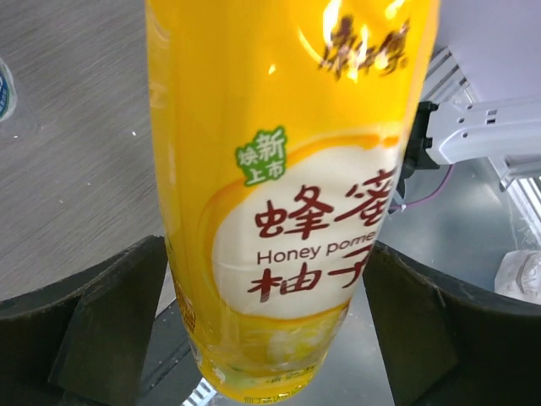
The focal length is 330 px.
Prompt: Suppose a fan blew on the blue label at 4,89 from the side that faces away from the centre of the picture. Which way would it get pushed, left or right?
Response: right

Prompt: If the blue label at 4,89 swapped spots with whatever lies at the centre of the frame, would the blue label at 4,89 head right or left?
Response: right

